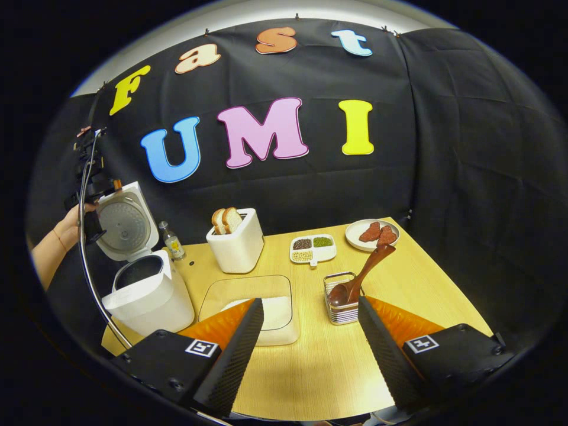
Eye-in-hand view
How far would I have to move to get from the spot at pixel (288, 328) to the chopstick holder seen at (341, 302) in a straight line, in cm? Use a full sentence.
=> Measured point to point, the spot at pixel (288, 328) and the chopstick holder seen at (341, 302) are 12.3 cm apart.
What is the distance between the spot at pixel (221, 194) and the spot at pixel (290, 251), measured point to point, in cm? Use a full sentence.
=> The spot at pixel (290, 251) lies at a distance from the spot at pixel (221, 194) of about 41.7 cm.
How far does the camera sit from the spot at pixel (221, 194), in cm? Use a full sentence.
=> From the look of it, the spot at pixel (221, 194) is 80.3 cm from the camera.
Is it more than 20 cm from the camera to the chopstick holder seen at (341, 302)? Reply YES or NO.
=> YES
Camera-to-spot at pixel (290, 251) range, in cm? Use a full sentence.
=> Looking through the camera, the spot at pixel (290, 251) is about 64.2 cm away.
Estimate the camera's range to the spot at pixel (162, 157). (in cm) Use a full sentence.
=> The photo places the spot at pixel (162, 157) at a depth of 70.0 cm.
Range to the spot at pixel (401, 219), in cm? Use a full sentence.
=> The camera is separated from the spot at pixel (401, 219) by 91.2 cm.
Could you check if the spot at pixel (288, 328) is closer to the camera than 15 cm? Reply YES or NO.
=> NO
